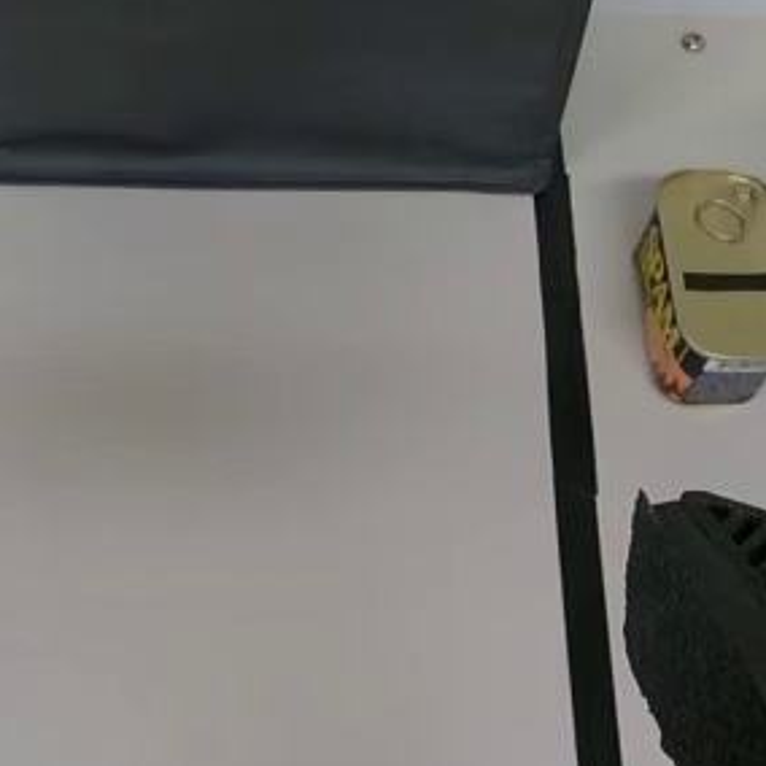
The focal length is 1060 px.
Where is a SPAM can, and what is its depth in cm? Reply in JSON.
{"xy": [721, 298], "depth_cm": 46.1}
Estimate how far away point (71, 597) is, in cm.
44.8
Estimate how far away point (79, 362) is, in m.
0.496
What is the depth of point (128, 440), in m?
0.479
